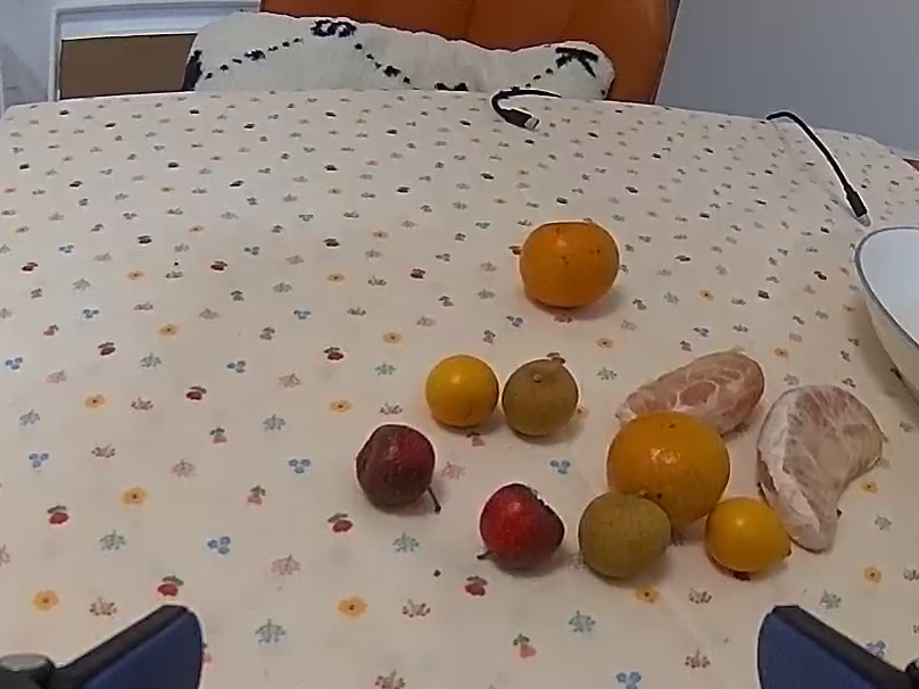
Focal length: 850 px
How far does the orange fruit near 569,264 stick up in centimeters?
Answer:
3.6 cm
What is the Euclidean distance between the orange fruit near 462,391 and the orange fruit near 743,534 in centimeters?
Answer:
10.5 cm
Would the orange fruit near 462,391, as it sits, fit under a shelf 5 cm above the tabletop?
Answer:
yep
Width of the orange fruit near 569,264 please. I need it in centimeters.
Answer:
4.3 cm
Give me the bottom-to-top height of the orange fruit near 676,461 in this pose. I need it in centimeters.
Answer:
3.3 cm
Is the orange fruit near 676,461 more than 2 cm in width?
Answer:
yep
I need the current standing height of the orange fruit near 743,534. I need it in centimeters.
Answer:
2.0 cm
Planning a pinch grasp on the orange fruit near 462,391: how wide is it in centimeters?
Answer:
2.6 cm
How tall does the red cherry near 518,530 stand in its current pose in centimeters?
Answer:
2.1 cm
